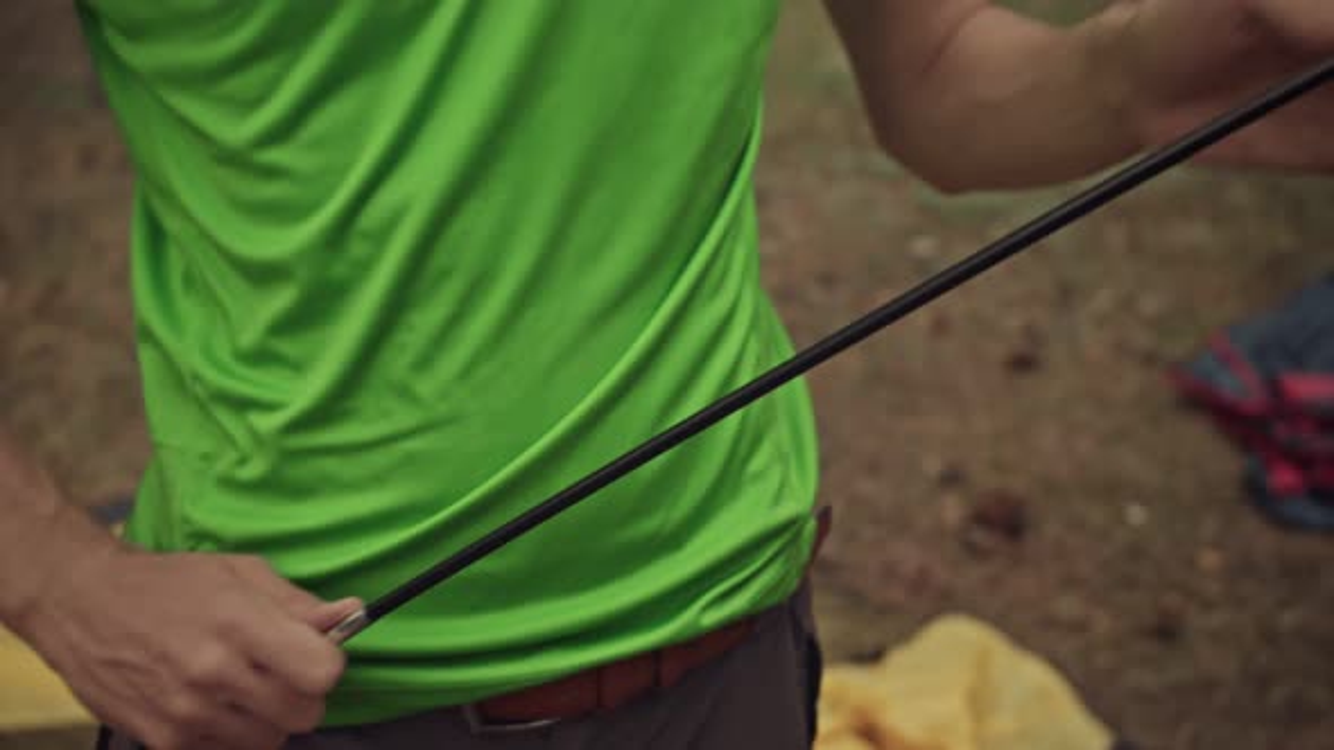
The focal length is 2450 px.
Query: Roughly how far is the brown leather belt near x=618, y=674 from the surface at x=645, y=44 in the actual scene, in feet? Number only.
Result: 1.0
Query: For the log: distance between the surface at x=179, y=136 and the surface at x=1018, y=134, in feet? Number only.
Result: 1.5
Query: Which object has the greater depth, the surface at x=229, y=19 or the surface at x=1018, y=134?
Result: surface at x=1018, y=134
Query: How far is the belt buckle from where the picture was taken, in feet? Number only.
Result: 4.1
